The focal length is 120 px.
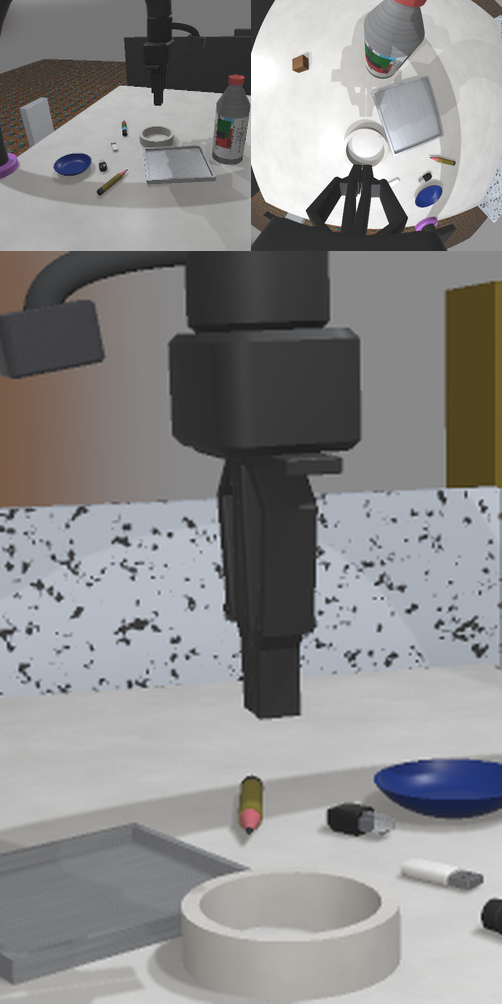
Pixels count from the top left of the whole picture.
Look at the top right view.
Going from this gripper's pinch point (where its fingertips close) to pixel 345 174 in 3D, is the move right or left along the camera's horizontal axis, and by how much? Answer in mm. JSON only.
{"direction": "left", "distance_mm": 54}

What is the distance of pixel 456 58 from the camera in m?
0.231

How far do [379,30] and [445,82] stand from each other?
226 mm

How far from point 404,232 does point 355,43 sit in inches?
101.11

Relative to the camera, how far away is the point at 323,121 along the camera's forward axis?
0.237 meters

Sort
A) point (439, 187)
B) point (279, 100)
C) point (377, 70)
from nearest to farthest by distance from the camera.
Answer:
1. point (377, 70)
2. point (279, 100)
3. point (439, 187)

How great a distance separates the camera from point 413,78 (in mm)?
234

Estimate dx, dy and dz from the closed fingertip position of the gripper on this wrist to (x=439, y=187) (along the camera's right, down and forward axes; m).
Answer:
(0.196, 0.117, 0.125)

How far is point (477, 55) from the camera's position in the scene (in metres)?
0.231

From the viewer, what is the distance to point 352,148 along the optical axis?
9.86 inches

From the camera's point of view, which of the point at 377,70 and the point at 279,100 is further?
the point at 279,100

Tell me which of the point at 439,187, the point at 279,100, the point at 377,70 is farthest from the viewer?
the point at 439,187

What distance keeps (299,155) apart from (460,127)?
41.6 centimetres

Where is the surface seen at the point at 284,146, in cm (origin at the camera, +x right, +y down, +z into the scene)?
(-23.6, 5.4, 23.9)

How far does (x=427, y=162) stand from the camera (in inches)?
10.61

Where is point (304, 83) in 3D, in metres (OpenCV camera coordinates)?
(-0.159, -0.093, 0.219)

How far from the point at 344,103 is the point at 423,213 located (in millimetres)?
412

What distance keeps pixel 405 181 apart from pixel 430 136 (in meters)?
0.129

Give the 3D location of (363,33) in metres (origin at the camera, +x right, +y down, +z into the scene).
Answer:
(-0.029, -0.204, 0.210)

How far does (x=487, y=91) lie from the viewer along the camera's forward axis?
0.252 meters

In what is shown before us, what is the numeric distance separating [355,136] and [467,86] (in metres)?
0.317

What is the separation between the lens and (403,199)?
28.5 cm

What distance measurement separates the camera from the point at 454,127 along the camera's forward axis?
10.24 inches

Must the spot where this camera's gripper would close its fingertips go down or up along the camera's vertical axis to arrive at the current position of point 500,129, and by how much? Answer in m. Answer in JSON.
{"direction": "up", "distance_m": 0.041}

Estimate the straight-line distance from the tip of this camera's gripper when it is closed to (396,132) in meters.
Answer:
0.125

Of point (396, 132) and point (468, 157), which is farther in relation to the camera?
point (468, 157)
